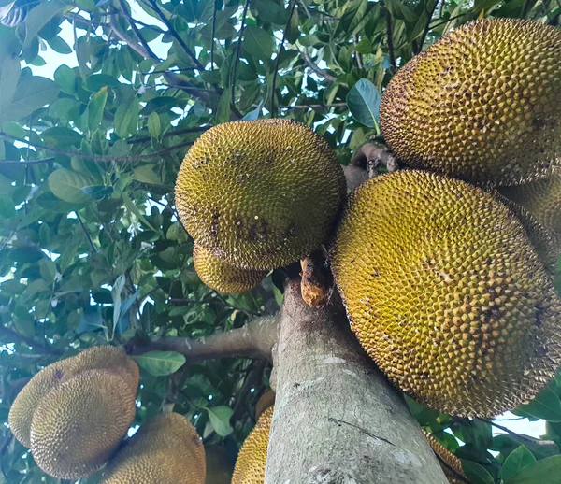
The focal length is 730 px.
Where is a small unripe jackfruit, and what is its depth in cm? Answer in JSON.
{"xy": [259, 192], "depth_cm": 113.8}
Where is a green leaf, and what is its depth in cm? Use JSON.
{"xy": [161, 363], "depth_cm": 149.8}
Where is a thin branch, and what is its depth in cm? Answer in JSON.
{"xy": [218, 343], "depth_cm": 154.8}
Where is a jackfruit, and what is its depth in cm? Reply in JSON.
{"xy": [481, 103], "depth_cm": 108.0}
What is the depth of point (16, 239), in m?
1.653
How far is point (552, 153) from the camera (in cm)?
108.7
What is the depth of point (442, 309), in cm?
100.0
